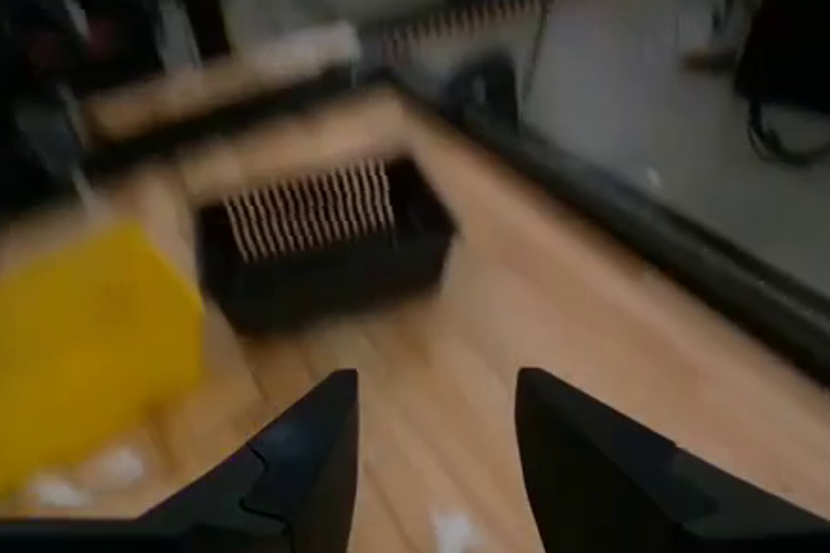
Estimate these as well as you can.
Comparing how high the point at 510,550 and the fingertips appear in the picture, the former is lower.
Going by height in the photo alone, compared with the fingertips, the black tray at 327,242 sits higher.
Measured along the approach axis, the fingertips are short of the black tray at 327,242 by 33 cm.
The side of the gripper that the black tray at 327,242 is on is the left.
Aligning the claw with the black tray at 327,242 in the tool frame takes 5 cm to the left and 7 cm down.
